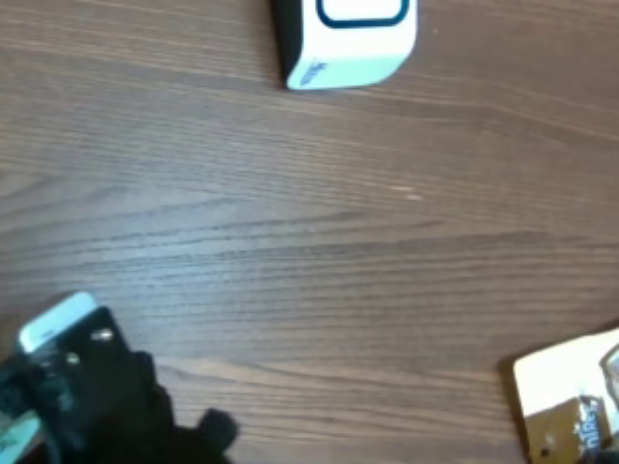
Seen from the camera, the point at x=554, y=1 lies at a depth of 24.9in.
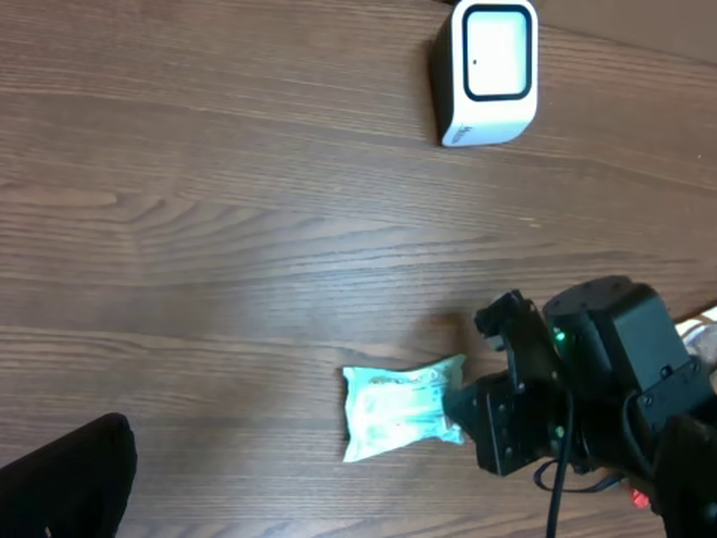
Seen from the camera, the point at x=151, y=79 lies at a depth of 18.2in.
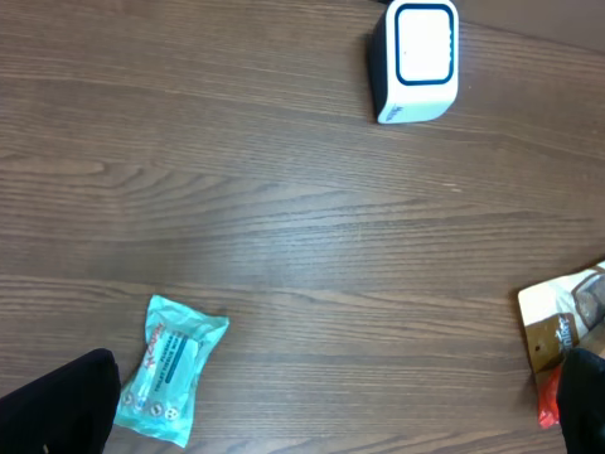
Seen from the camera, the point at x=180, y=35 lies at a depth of 18.8in.
